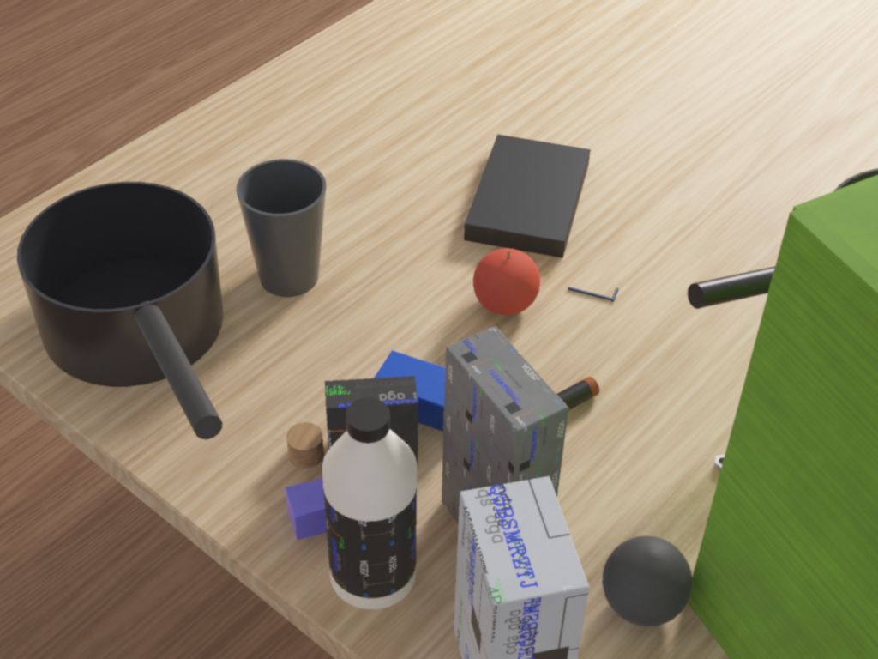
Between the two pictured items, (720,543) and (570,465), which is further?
(570,465)

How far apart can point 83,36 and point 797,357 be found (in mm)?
2451

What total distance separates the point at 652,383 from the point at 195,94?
1826 mm

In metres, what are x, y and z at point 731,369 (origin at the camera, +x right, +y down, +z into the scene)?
(0.263, 0.036, 1.191)

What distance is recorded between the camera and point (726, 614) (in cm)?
96.6

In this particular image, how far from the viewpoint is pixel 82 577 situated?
1.935 m

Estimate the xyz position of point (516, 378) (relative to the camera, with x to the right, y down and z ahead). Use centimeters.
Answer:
(5.4, 3.5, 93.0)

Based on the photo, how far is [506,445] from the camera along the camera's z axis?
92.2cm

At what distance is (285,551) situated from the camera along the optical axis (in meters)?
1.045

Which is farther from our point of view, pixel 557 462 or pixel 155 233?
pixel 155 233

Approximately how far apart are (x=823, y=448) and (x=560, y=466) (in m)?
0.223

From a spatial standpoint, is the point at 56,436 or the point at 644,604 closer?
the point at 644,604

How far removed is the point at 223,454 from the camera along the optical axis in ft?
3.650

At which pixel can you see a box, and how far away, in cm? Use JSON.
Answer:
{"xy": [497, 419], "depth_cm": 91.8}

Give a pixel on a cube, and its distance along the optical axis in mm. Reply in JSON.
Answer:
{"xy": [307, 508], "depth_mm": 1036}

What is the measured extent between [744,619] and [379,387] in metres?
0.331

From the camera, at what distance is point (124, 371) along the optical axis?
1150 mm

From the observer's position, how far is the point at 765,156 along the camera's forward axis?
140.9 cm

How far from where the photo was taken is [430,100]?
4.820 feet
